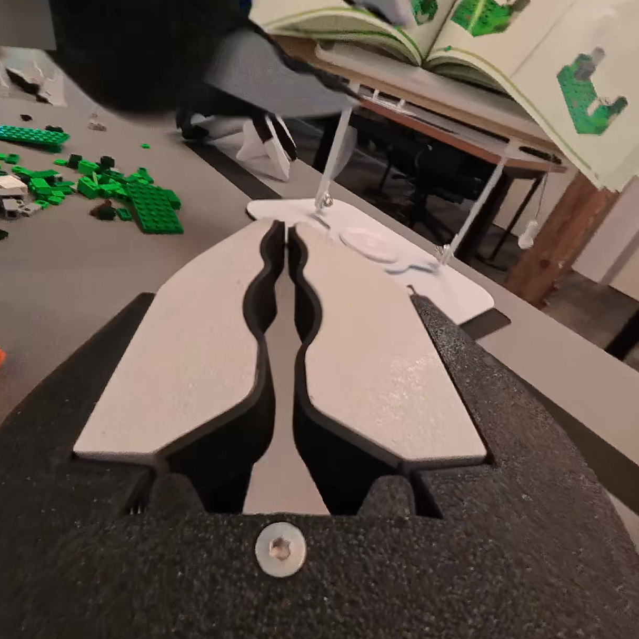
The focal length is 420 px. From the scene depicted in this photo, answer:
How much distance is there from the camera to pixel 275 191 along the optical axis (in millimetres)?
485

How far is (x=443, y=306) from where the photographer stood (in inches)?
14.87

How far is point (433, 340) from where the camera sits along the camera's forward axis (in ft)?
0.286

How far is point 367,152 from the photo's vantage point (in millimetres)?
4159

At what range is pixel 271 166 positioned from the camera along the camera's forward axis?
558mm

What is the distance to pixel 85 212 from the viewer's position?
30.6cm

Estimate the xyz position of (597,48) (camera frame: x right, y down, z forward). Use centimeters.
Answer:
(18.0, -18.0, 26.8)

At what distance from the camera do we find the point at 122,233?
301 mm

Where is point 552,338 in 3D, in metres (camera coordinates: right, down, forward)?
(0.207, 0.009, 0.410)

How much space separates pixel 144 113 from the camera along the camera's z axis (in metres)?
0.122

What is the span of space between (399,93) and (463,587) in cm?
35.3

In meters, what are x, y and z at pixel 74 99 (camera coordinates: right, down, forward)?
(-0.379, -0.343, 0.577)

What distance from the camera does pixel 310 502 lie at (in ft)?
0.632

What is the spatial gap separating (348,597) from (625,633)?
0.031 metres

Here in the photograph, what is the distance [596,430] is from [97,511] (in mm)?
334
